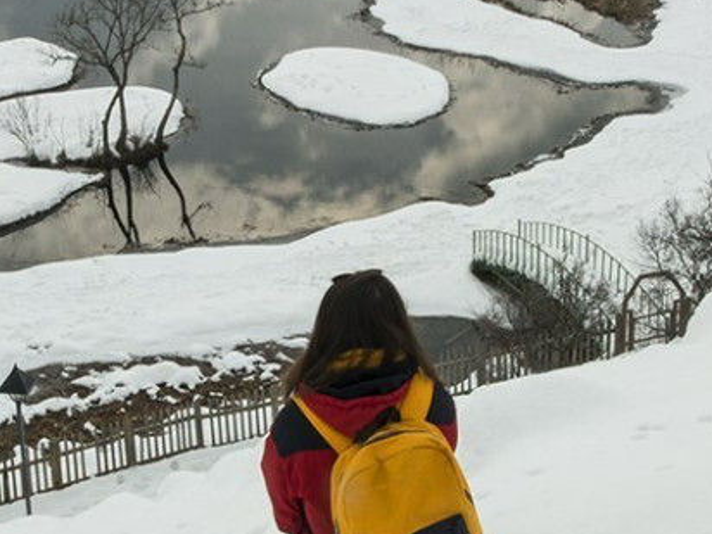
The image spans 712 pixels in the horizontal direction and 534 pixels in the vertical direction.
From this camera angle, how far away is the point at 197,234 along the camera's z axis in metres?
22.6

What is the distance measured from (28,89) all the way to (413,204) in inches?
407

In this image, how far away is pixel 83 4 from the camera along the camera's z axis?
29.8 m

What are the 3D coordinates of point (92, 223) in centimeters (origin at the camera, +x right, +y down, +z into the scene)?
(-499, -83, 2308)

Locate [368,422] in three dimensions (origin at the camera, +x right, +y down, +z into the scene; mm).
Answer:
(43, 536, 4280)

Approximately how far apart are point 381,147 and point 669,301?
388 inches

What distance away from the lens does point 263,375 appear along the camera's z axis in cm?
1758

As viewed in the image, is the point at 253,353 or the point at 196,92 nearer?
the point at 253,353

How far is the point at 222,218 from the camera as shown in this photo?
23.1 m

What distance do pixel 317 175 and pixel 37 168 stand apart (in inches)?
224

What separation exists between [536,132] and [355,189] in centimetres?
449

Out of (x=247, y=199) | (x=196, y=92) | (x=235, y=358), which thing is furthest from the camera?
(x=196, y=92)

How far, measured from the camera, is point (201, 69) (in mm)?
29287

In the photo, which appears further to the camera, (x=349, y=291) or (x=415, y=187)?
(x=415, y=187)

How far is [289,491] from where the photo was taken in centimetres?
447

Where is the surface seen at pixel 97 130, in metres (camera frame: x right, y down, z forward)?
(-5.42, -2.88, 25.59)

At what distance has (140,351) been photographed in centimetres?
1828

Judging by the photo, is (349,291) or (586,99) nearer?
(349,291)

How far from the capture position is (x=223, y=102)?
1085 inches

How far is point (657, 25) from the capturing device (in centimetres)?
3050

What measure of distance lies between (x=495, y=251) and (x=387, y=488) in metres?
15.9

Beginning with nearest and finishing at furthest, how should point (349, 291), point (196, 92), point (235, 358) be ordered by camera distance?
point (349, 291) < point (235, 358) < point (196, 92)

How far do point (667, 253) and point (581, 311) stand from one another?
100 inches
